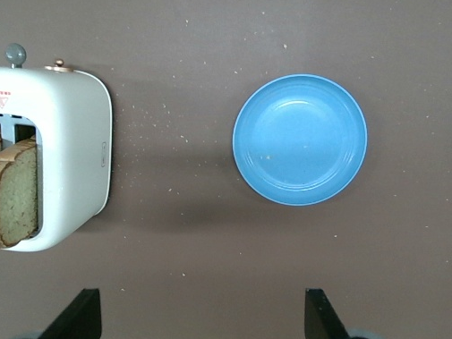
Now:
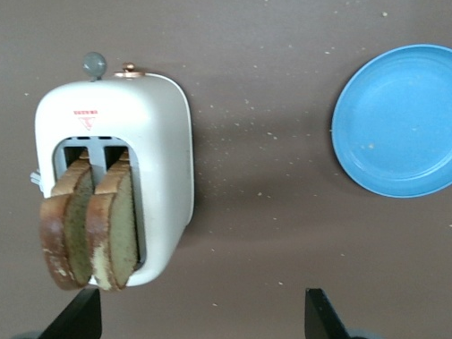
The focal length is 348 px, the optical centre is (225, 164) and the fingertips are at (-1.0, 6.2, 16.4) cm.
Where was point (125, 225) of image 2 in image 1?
[23, 193]
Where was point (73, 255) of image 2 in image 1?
out of view
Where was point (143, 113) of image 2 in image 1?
[51, 99]
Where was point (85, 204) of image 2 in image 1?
out of view
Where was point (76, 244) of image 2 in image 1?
out of view
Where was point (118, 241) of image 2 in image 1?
[10, 203]
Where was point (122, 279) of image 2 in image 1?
[10, 237]
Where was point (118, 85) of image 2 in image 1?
[34, 73]
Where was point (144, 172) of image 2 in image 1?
[47, 150]
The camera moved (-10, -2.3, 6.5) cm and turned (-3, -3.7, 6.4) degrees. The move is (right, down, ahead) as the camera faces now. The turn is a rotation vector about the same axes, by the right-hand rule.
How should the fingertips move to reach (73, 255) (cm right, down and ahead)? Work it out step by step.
Match in image 1: out of view, so can't triangulate
Depth by eye ≈ 30.5 cm
Right of the camera = (x - centre x) × depth / focal length = (73 - 225) × 30.5 / 348 = -13.3 cm
Down from the camera = (y - centre y) × depth / focal length = (255 - 164) × 30.5 / 348 = 8.0 cm
Offset = (right, down, depth) - fingertips = (-13.3, 8.0, 30.5) - (-1.0, 6.2, 16.4) = (-12.3, 1.8, 14.1) cm
Between the fingers? no
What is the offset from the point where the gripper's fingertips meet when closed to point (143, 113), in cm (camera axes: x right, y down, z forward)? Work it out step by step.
Match in image 1: (51, 99)
Lens distortion: small
Without the rotation = (51, 99) rotated by (3, 3.7, -6.4) degrees = (70, 100)
Shift in x = 70 - 143 = -73 px
Pixels from centre = 70 - 225 = -155 px
Depth = (focal length × move right - pixels from centre × move ahead) / shift = (348 × (-10) - (-155) × 6.5) / (-73) = (-3480 - (-1007.5)) / (-73) = -2472.5 / (-73) = 33.9 cm
Right of the camera = (x - centre x) × depth / focal length = (143 - 225) × 33.9 / 348 = -8.0 cm
Down from the camera = (y - centre y) × depth / focal length = (113 - 164) × 33.9 / 348 = -5.0 cm
Offset = (right, down, depth) - fingertips = (-8.0, -5.0, 33.9) - (-1.0, 6.2, 16.4) = (-7.0, -11.2, 17.5) cm
Between the fingers? no
